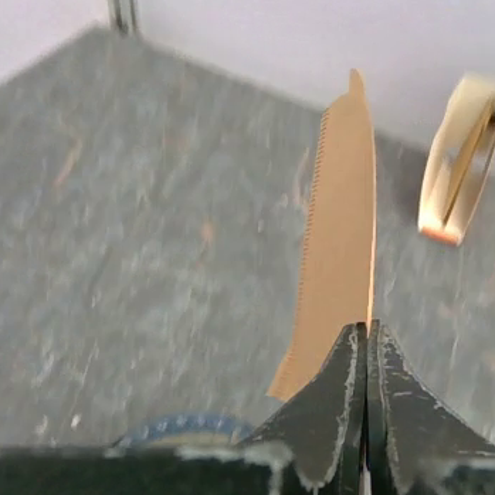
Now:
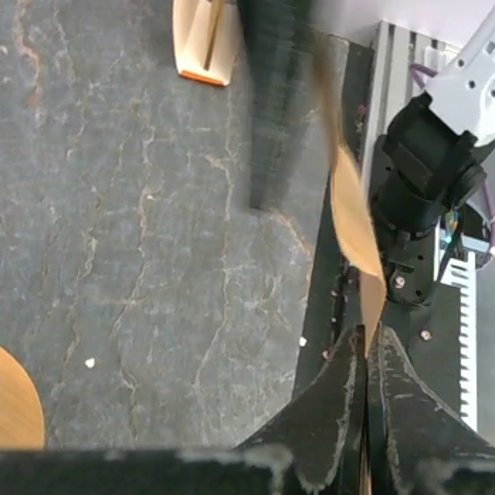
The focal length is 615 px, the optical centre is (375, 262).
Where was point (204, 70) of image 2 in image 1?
[442, 227]
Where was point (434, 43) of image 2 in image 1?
out of view
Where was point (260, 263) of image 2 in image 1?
[479, 412]
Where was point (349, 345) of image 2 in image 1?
on the gripper
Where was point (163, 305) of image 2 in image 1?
hidden
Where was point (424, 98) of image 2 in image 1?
out of view
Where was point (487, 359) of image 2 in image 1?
out of view
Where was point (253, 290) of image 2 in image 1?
hidden
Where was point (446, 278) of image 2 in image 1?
out of view
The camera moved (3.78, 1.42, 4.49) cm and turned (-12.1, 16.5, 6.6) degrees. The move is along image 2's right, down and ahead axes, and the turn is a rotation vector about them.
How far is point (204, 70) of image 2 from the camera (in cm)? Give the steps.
Same point in image 1: (442, 227)
Lens distortion: small
With the camera's turn undone = (442, 227) rotated by (12.1, -16.5, -6.6) degrees = (250, 94)
Parallax in x = 250 - 204 = 46 px
Pixels from centre = 250 - 375 = -125 px
Depth = (focal length * move right - pixels from centre * move ahead) / parallax = (615 * 3.78 - (-125) * 4.49) / 46 = (2324.7 - (-561.25)) / 46 = 2885.95 / 46 = 62.7 cm
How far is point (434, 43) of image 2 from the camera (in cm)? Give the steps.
Same point in image 1: out of view, so can't triangulate
Depth by eye ~ 79.8 cm
